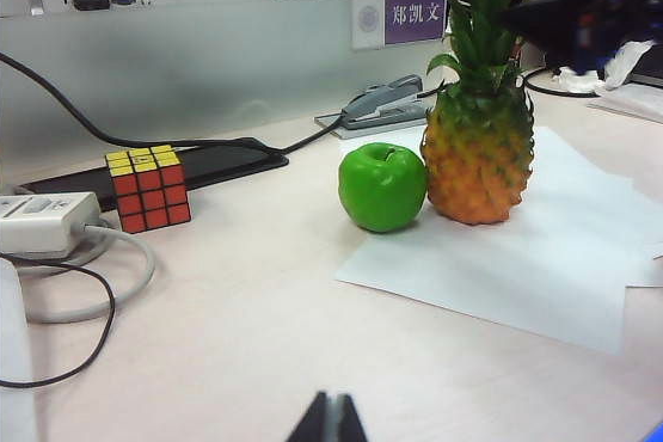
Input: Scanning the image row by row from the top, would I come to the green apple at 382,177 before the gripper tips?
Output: yes
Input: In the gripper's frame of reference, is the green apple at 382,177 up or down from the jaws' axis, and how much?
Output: down by 13.3 centimeters
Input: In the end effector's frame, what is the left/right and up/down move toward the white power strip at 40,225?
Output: left by 25.5 centimeters and down by 14.6 centimeters
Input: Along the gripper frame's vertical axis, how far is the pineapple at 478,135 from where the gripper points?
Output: down by 10.2 centimeters
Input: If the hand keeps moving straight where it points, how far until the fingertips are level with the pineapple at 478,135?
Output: 34.9 centimeters
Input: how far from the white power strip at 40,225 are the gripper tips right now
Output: 40.4 centimeters
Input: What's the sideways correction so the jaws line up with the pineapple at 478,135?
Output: right by 8.2 centimeters
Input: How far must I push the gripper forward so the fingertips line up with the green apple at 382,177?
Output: 33.3 centimeters
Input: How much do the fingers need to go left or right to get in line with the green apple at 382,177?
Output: right by 0.3 centimeters
